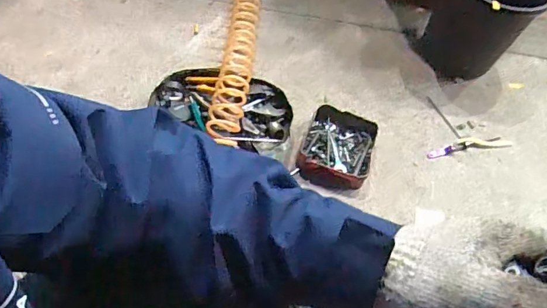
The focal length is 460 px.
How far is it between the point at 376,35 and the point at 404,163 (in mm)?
398

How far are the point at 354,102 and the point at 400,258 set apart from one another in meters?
0.860

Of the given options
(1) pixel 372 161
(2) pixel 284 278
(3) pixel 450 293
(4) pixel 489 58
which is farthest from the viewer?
(4) pixel 489 58

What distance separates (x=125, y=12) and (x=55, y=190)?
1.032 m

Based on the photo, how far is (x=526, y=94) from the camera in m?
1.140

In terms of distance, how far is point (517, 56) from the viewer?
1179 mm

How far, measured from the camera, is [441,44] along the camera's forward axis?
1176 mm

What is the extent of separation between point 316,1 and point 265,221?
3.488 feet

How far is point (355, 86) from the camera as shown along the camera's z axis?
1.141 meters

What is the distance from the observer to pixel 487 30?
1.115m

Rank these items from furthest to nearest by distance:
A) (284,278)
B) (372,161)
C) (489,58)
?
(489,58) > (372,161) > (284,278)

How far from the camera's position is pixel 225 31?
1.185m

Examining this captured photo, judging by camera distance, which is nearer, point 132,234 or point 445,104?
point 132,234

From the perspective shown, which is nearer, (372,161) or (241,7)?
(372,161)

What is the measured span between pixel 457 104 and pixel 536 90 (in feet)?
0.682

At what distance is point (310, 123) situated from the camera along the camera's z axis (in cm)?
104.2

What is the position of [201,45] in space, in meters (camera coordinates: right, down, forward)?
(-0.184, -0.274, 1.168)

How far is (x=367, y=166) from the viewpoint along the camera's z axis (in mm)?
1009

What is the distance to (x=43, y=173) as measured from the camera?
11.58 inches

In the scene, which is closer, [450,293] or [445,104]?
[450,293]

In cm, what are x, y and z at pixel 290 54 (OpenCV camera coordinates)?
(4.2, -24.8, 114.5)

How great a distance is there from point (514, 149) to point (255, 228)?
0.936 metres

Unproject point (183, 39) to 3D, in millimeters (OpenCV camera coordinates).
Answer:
(-231, -294, 1183)
